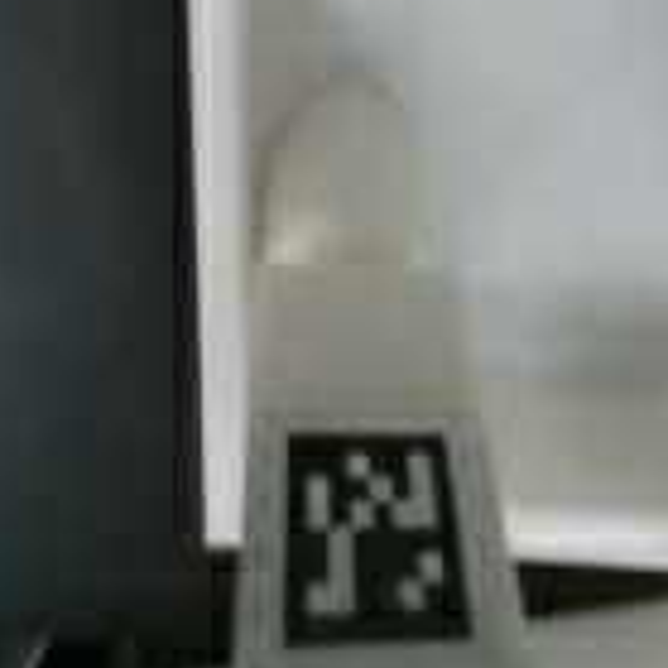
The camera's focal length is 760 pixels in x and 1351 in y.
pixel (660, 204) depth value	15 cm
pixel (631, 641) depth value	18 cm
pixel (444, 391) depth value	10 cm
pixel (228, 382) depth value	13 cm
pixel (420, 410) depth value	10 cm
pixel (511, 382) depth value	16 cm
